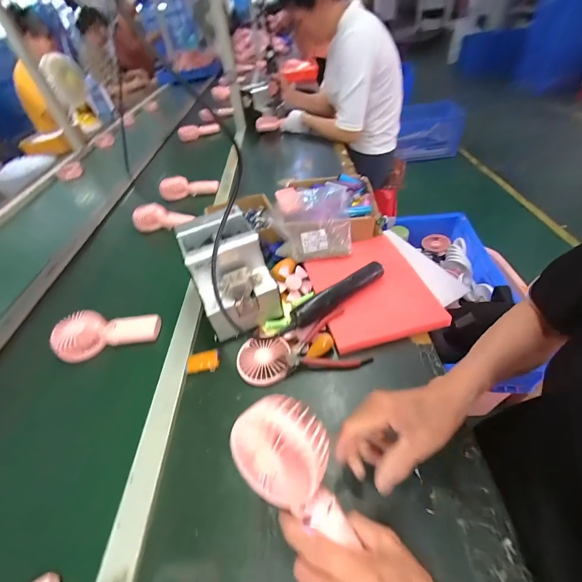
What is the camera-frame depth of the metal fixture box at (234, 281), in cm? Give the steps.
Edges: (208, 213), (255, 328)
True size across the view ≈ 22.1 cm
Size in the image = √((255 − 208)² + (328 − 213)²) = 124 px
Focal length ≈ 300 px
Depth = focal length × true size ÷ size in the image = 300 × 22.1 ÷ 124 = 53.5 cm
